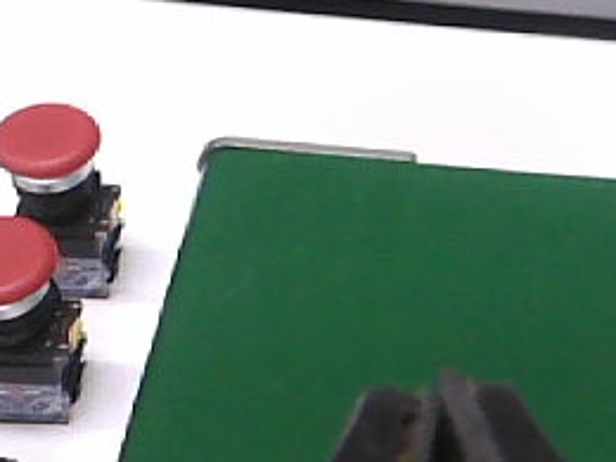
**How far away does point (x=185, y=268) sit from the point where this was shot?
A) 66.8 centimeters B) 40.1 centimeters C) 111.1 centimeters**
B

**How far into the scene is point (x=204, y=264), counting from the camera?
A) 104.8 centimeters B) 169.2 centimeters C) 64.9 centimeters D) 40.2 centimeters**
D

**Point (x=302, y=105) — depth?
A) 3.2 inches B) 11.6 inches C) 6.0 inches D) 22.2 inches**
D

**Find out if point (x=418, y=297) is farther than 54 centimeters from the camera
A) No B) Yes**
A

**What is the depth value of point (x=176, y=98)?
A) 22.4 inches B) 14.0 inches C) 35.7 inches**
A

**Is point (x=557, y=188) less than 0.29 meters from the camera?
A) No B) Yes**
A

